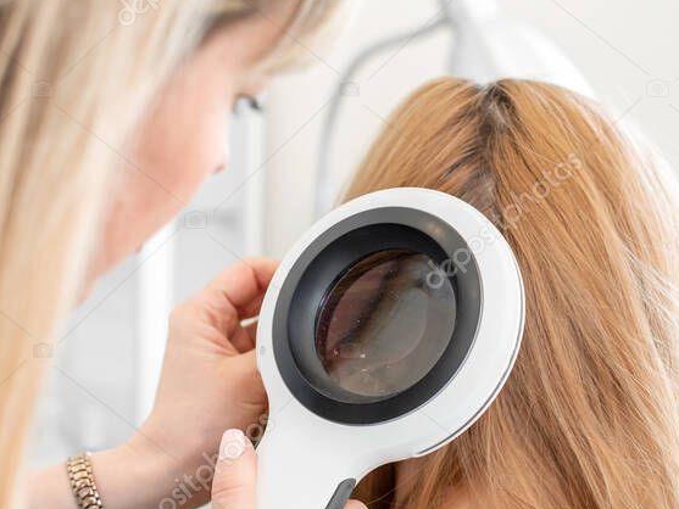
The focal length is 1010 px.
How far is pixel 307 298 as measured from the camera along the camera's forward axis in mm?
634

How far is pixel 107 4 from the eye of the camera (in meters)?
0.60

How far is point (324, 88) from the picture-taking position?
5.77 ft

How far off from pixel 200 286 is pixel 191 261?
0.05 m

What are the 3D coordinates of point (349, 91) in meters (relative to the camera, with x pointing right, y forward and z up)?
(0.02, 1.68, 0.27)

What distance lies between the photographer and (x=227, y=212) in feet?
5.75

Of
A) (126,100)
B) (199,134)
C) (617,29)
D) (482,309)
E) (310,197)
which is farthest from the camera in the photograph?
(310,197)

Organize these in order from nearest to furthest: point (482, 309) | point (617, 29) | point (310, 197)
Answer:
1. point (482, 309)
2. point (617, 29)
3. point (310, 197)

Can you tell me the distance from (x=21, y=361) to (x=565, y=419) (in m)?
0.34

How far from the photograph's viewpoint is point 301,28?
2.85ft

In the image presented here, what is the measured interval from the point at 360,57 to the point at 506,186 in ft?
2.95

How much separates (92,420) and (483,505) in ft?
3.25

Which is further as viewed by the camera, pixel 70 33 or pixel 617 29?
pixel 617 29

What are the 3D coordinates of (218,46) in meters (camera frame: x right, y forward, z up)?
(-0.10, 0.89, 0.18)

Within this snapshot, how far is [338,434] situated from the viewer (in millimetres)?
593

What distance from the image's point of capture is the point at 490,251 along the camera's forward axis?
0.58 meters

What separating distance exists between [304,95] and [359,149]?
0.15m

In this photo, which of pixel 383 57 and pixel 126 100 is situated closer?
pixel 126 100

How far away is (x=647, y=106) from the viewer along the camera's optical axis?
57.8 inches

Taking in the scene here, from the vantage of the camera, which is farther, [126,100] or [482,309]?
[126,100]

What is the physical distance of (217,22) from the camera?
86 cm

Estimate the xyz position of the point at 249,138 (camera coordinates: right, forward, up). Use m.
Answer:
(-0.15, 1.76, 0.20)

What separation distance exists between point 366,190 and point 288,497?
0.82 feet
